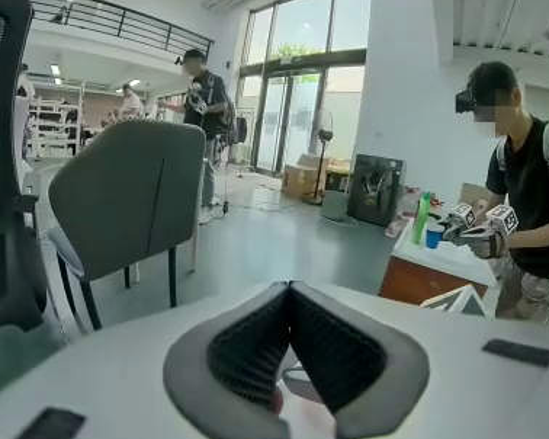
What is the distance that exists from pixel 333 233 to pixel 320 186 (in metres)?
1.35

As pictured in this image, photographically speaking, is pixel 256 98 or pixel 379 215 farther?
pixel 256 98

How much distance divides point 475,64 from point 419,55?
2.832ft

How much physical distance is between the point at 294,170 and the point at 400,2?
11.073 feet

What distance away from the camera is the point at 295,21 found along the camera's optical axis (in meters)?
3.39

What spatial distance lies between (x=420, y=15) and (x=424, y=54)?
2.312 feet

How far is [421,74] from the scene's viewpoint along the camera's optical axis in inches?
94.60

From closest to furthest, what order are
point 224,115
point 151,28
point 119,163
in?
point 119,163, point 224,115, point 151,28

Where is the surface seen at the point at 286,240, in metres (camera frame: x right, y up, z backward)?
(0.104, -0.181, -1.879)

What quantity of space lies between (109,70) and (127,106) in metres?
1.54

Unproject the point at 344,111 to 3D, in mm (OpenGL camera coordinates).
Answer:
(1266, 1903, -3470)

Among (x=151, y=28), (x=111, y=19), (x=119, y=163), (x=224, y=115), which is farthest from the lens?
(x=151, y=28)

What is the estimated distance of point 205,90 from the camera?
1622mm

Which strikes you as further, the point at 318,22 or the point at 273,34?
the point at 273,34

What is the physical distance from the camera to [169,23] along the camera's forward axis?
3.28 meters

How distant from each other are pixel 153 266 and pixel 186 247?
0.29 meters

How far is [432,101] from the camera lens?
2448mm

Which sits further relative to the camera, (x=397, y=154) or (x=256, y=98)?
(x=256, y=98)

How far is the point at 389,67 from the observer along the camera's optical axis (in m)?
2.63

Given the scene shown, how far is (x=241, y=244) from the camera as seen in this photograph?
5.489 feet

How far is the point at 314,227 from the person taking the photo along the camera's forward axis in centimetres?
229.9

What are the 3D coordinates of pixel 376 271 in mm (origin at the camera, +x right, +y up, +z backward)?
(777, -416, -1607)

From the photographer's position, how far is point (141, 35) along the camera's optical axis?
119.40 inches
